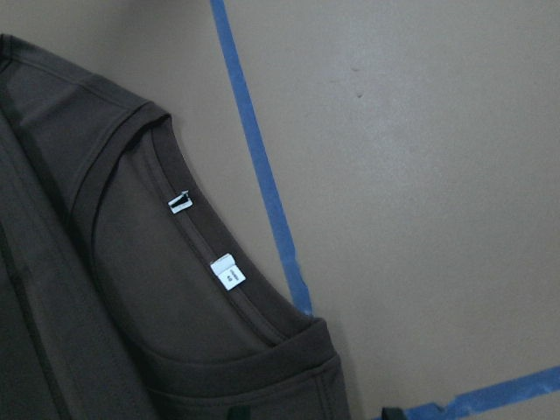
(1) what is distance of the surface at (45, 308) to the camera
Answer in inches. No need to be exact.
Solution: 9 in or so.
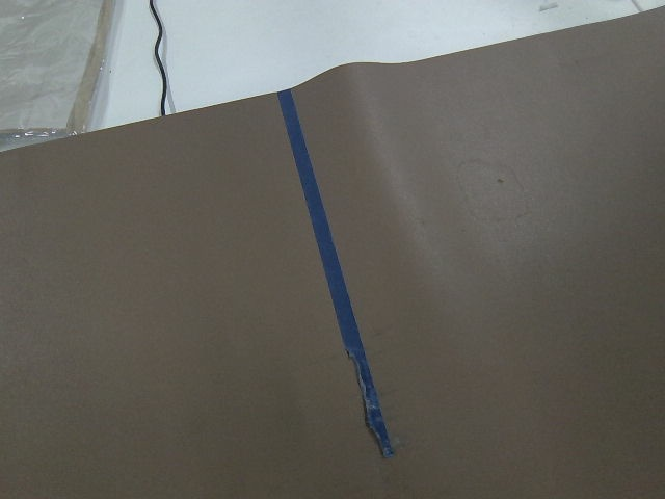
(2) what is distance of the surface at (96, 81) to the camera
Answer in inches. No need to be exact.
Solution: 20 in or so.
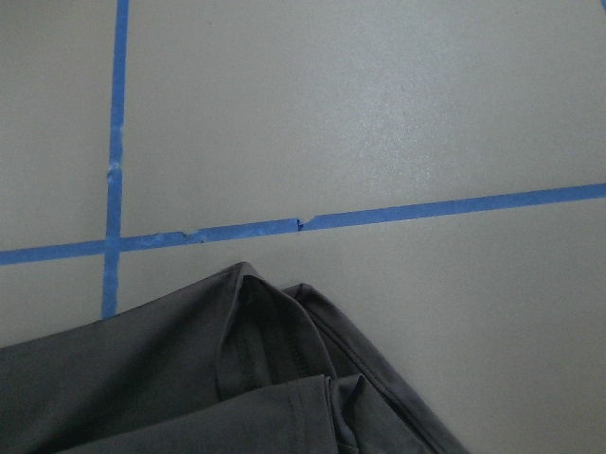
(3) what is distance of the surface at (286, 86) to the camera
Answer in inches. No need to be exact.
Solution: 13 in or so.
